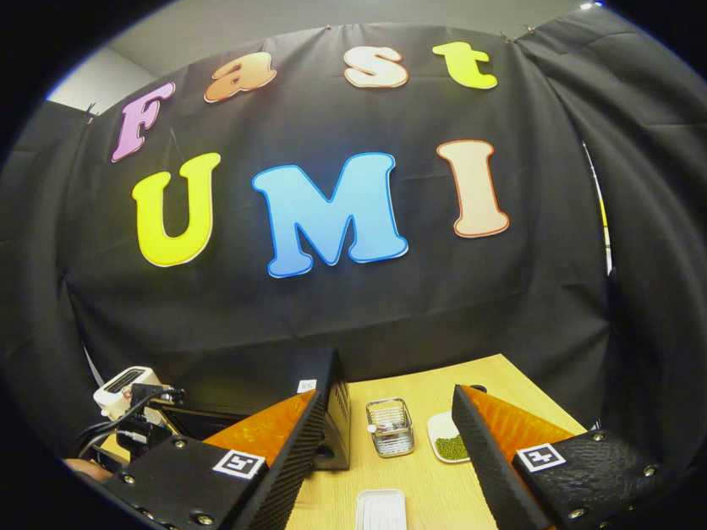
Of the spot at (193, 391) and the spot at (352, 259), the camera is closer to the spot at (193, 391).
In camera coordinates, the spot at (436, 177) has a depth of 61.9 cm.
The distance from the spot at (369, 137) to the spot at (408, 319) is 52.7 cm.
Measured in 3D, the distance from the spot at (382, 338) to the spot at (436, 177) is 47.9 cm.
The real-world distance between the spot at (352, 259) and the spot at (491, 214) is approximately 38.3 cm.
